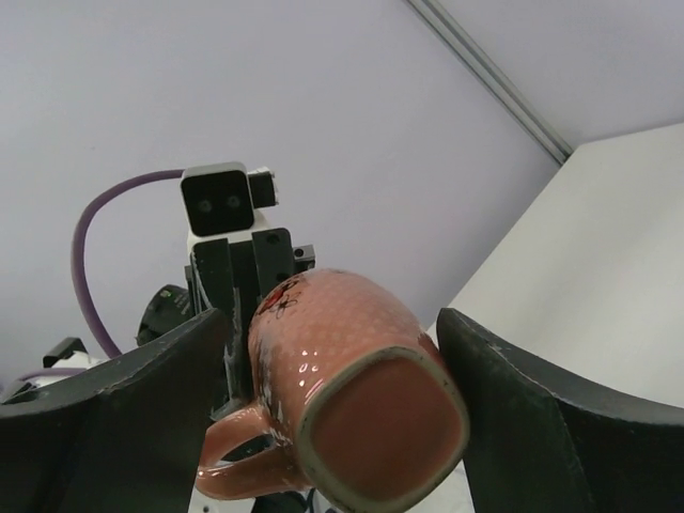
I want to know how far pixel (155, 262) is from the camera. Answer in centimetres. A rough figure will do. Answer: 73
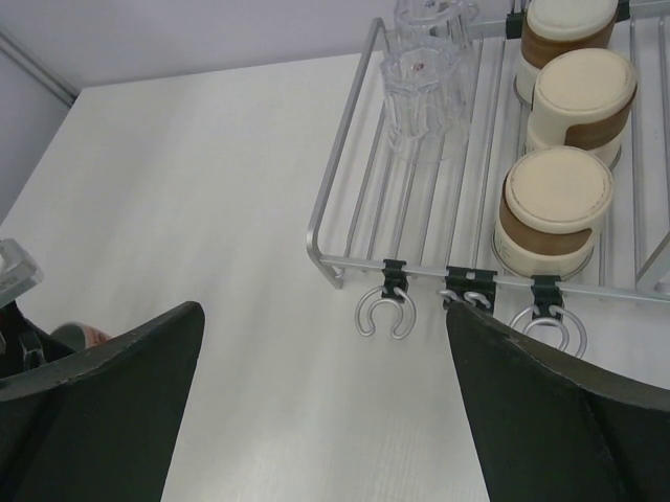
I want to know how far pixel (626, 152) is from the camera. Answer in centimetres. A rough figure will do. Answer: 39
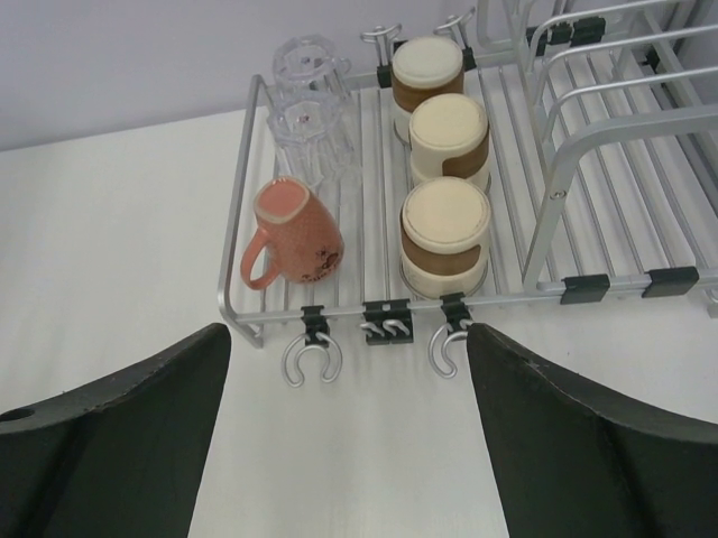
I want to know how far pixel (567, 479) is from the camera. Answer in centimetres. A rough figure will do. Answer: 8
